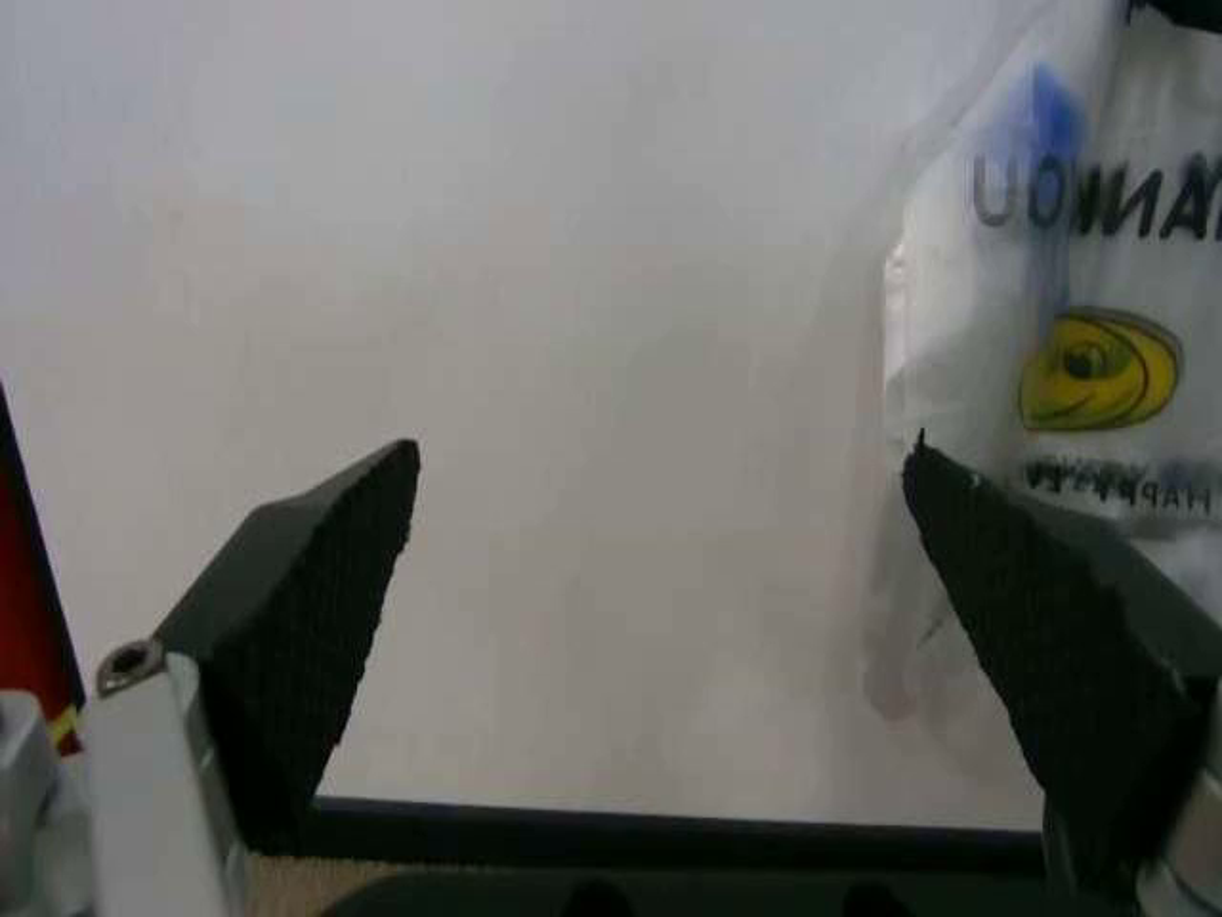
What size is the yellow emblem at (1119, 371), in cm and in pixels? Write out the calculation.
True size ≈ 9.8 cm
Opposite edges: (1024, 371), (1179, 371)
Size in pixels = 1179 - 1024 = 155 px
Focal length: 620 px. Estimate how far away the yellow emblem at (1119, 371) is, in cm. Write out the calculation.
Depth = focal length · true size / size in pixels = 620 · 9.8 / 155 = 39.2 cm
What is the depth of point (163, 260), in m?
0.444
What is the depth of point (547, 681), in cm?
49.8
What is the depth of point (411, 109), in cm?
41.0
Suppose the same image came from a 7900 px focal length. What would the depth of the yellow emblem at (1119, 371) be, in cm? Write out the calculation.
Depth = focal length · true size / size in pixels = 7900 · 9.8 / 155 = 499.5 cm
